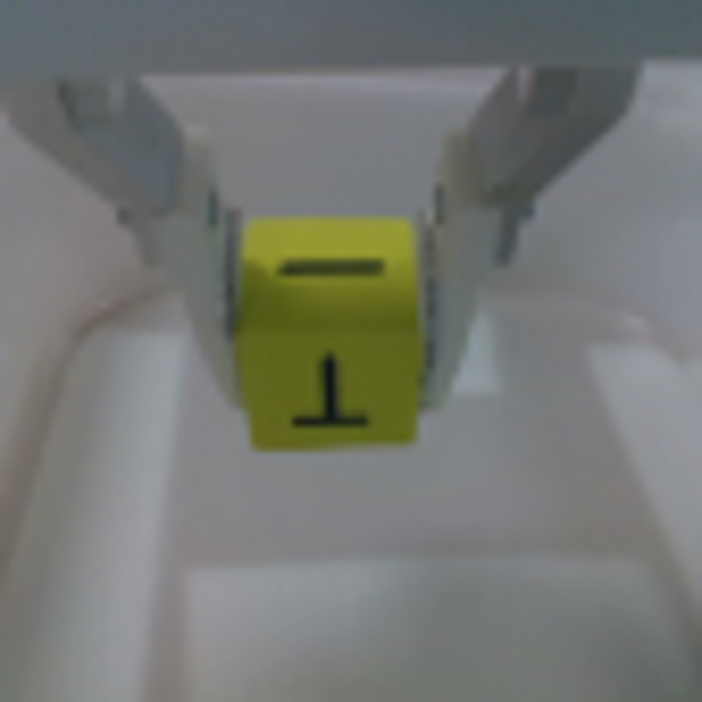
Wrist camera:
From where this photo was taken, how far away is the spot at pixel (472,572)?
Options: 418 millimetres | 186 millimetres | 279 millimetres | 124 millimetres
279 millimetres
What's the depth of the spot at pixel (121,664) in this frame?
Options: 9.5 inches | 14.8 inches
9.5 inches
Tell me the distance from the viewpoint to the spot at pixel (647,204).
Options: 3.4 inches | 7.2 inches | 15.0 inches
15.0 inches
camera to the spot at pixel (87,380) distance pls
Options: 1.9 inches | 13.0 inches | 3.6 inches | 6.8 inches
13.0 inches
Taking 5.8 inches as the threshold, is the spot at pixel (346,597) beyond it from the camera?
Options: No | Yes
Yes
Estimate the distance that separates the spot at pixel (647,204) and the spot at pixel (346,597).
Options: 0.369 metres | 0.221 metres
0.221 metres
